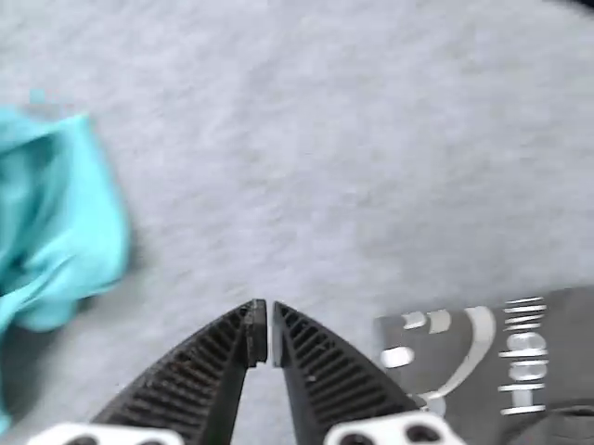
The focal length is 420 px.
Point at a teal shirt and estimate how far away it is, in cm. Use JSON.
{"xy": [51, 222], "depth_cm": 22.2}
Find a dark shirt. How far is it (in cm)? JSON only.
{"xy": [502, 370], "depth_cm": 25.5}
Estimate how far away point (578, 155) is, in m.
0.26
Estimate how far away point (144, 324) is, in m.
0.24
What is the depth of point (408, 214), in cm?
24.8
